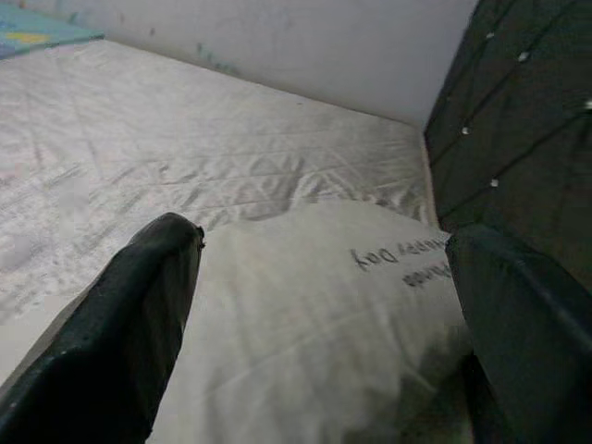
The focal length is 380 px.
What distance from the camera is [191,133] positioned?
0.94 metres

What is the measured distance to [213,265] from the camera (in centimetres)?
38.4

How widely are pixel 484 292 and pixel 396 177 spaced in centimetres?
91.5

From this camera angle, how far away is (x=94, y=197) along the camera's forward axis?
2.218 feet

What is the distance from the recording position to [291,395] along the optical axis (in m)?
0.30

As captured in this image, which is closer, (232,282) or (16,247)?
(232,282)

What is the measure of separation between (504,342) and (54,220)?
0.69m

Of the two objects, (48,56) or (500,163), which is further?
(48,56)

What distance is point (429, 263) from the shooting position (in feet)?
1.51

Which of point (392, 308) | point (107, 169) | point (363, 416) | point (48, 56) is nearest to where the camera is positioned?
point (363, 416)

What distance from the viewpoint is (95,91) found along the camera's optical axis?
1.02 m

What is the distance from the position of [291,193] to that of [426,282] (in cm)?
43.6

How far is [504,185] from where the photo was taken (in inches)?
22.71

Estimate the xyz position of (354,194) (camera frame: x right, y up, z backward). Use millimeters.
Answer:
(132, 52, -869)

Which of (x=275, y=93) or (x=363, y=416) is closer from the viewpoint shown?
(x=363, y=416)

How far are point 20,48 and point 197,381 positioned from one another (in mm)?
1313

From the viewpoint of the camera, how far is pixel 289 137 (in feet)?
3.39

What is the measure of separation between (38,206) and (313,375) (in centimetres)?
56.4

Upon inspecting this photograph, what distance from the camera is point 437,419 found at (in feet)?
1.53

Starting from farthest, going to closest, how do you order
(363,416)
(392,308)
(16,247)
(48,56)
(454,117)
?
(48,56)
(454,117)
(16,247)
(392,308)
(363,416)

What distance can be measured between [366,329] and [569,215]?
0.26 m

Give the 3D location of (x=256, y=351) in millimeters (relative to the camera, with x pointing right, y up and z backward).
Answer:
(-34, -111, -313)

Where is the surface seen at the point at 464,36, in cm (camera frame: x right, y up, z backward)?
(48.3, 52.2, -109.0)
